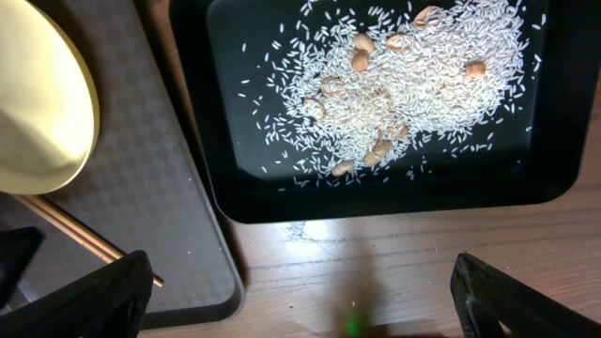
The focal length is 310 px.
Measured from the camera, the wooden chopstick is 0.32 m away.
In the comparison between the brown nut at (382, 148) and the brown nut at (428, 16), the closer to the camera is the brown nut at (428, 16).
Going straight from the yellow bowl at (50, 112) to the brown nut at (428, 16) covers 0.34 m.
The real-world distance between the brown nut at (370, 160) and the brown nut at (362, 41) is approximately 0.10 m.
